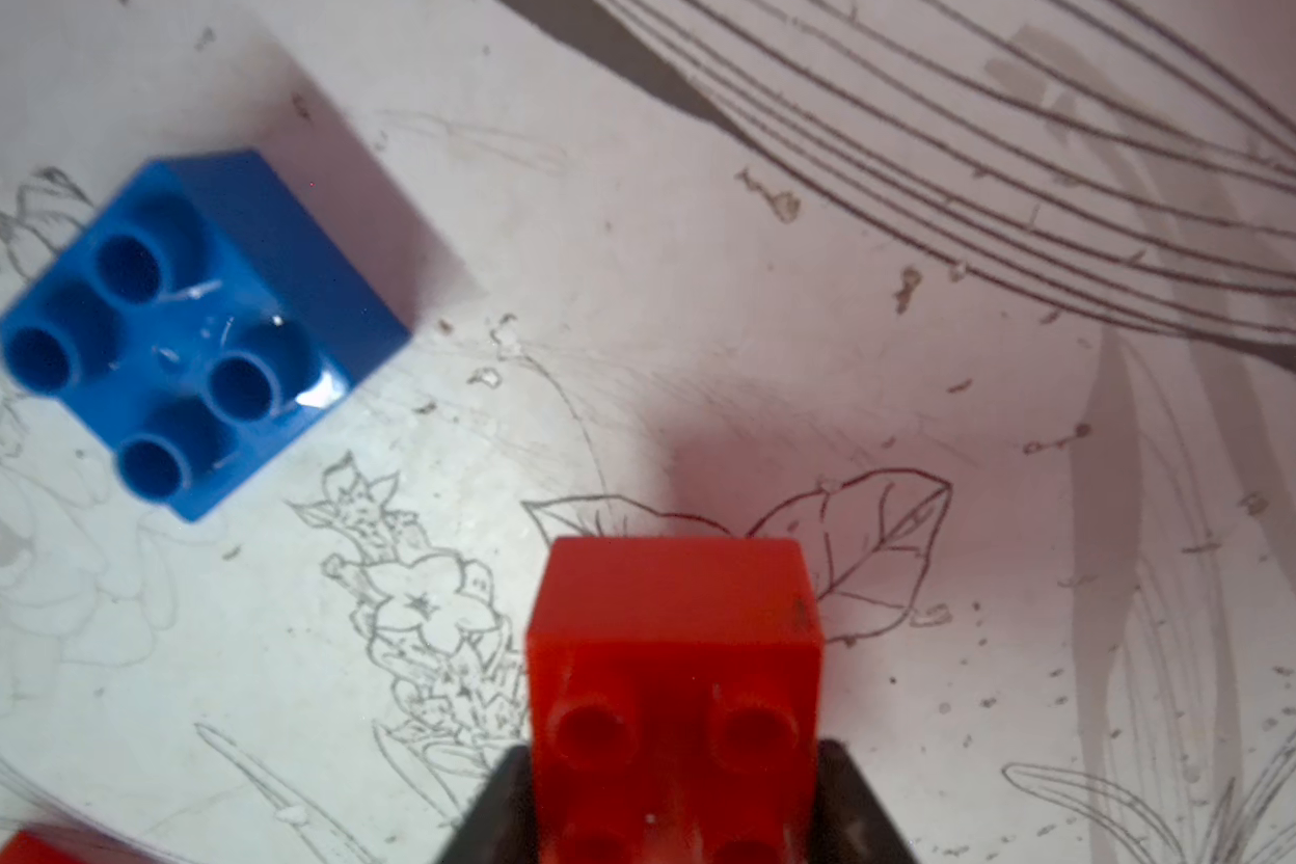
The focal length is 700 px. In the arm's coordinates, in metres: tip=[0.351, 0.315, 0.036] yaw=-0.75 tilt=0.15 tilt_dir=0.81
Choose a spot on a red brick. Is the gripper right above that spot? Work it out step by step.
Red brick: pixel (670, 747)
Where the gripper would land: (680, 784)
Error right in the image ≈ -0.001 m
Error up in the image ≈ 0.018 m
Image right, in the arm's axes = (cos(yaw), sin(yaw)) = (cos(-0.75), sin(-0.75)) = (0.732, -0.682)
Image up, in the arm's axes = (-sin(yaw), cos(yaw)) = (0.682, 0.732)
Move = error right * image right + error up * image up = -0.001 * (0.732, -0.682) + 0.018 * (0.682, 0.732) = (0.012, 0.014) m
Goal = tip + move = (0.351, 0.315) + (0.012, 0.014) = (0.363, 0.329) m
Distance to move = sqrt(0.012^2 + 0.014^2) = 0.018 m
Lined up (within 0.02 m)? 0.018 < 0.02, so yes
